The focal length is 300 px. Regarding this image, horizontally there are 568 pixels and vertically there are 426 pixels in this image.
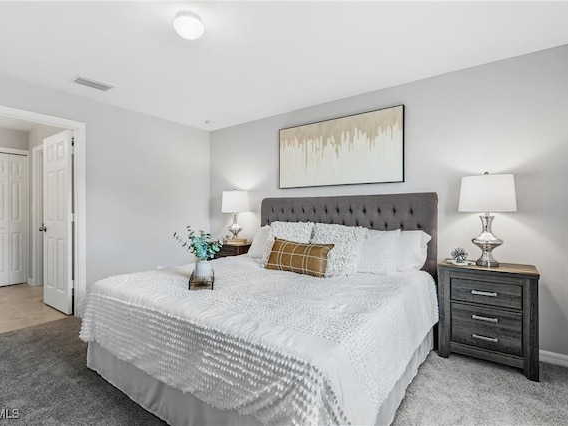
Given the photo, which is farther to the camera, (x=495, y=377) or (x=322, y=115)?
(x=322, y=115)

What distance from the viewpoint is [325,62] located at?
270 cm

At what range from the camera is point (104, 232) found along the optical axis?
3651 mm

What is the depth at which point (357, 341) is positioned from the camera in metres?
1.35

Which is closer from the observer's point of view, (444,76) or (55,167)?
(444,76)

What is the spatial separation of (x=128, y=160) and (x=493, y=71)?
409 cm

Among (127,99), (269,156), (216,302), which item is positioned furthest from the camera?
(269,156)

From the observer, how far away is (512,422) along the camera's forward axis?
5.87 ft

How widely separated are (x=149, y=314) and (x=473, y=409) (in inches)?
80.0

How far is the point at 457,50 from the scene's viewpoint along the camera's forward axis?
8.38ft

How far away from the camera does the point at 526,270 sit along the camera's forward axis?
7.70 feet

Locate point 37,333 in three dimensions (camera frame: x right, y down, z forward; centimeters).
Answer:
(-245, 120, 291)

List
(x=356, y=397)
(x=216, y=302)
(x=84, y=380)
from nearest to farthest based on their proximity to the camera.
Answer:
(x=356, y=397) < (x=216, y=302) < (x=84, y=380)

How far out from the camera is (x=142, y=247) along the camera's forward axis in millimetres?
4063

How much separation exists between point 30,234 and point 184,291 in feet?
15.4

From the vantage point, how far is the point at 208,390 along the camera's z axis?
1.42 m

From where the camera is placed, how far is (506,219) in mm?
2691

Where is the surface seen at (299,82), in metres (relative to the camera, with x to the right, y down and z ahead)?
(0.15, -1.34, 3.12)

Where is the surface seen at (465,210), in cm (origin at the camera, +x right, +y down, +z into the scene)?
(146, -2, 251)

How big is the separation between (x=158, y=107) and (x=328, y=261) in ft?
9.65

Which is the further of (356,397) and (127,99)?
(127,99)

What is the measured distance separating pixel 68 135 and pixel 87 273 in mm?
1635

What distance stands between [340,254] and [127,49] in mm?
2439
